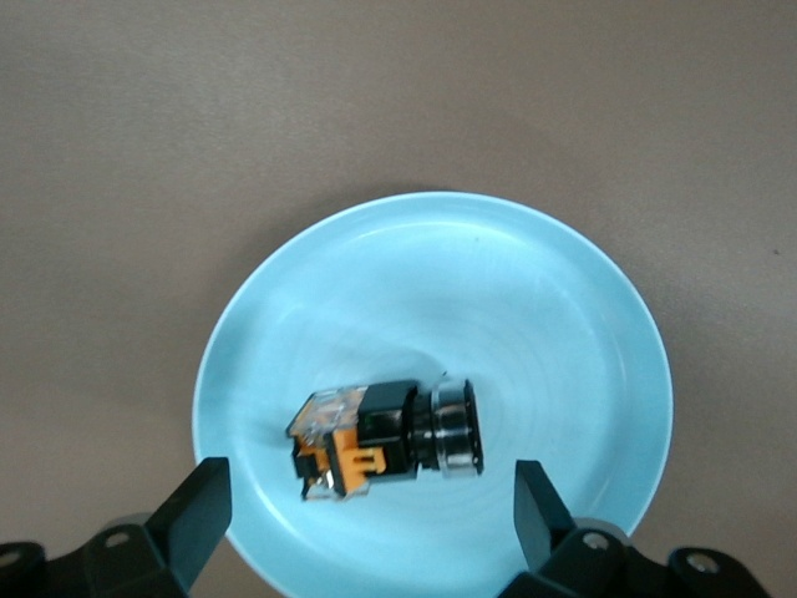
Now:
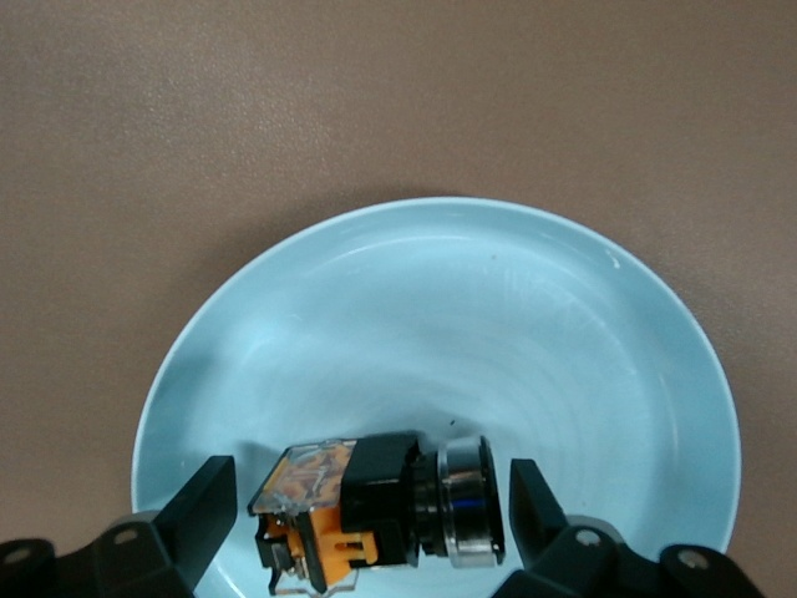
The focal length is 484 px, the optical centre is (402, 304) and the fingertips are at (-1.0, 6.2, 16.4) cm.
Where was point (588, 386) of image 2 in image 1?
[554, 344]
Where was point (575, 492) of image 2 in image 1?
[546, 432]
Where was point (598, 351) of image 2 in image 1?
[562, 315]
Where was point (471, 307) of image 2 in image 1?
[459, 279]
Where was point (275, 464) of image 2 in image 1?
[304, 404]
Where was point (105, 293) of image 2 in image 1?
[167, 269]
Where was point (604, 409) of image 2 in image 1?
[568, 363]
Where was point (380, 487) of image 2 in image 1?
[387, 417]
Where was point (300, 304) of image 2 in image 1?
[322, 277]
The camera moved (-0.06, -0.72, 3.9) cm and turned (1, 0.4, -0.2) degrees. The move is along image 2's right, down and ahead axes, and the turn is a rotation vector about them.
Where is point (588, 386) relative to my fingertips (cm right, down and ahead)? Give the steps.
Same point in image 1: (554, 344)
Lens distortion: small
With the camera's turn undone = (554, 344) rotated by (-1, -0.4, 0.2) degrees = (550, 353)
Disparity in x = 550 - 588 = -38 px
Pixels from centre = 550 - 402 = 148 px
Depth = (focal length * move right - pixels from centre * move ahead) / disparity = (484 * (-0.06) - 148 * 3.9) / (-38) = (-29.04 - 577.2) / (-38) = -606.24 / (-38) = 16.0 cm
Right of the camera = (x - centre x) * depth / focal length = (588 - 402) * 16.0 / 484 = 6.1 cm
Down from the camera = (y - centre y) * depth / focal length = (386 - 304) * 16.0 / 484 = 2.7 cm
From the fingertips = (right, down, depth) - fingertips = (6.1, 2.7, 16.0) - (-1.0, 6.2, 16.4) = (7.1, -3.5, -0.4) cm
If I closed now, would that point be between the fingertips? no
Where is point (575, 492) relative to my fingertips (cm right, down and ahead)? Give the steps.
Same point in image 1: (546, 432)
Lens distortion: small
With the camera's turn undone = (546, 432) rotated by (-1, -0.4, 0.2) degrees = (543, 441)
Disparity in y = 441 - 492 = -51 px
Pixels from centre = 441 - 304 = 137 px
Depth = (focal length * move down - pixels from centre * move ahead) / disparity = (484 * (-0.72) - 137 * 3.9) / (-51) = (-348.48 - 534.3) / (-51) = -882.78 / (-51) = 17.3 cm
Right of the camera = (x - centre x) * depth / focal length = (575 - 402) * 17.3 / 484 = 6.2 cm
Down from the camera = (y - centre y) * depth / focal length = (492 - 304) * 17.3 / 484 = 6.7 cm
From the fingertips = (right, down, depth) - fingertips = (6.2, 6.7, 17.3) - (-1.0, 6.2, 16.4) = (7.2, 0.5, 0.9) cm
If I closed now, would that point be between the fingertips? no
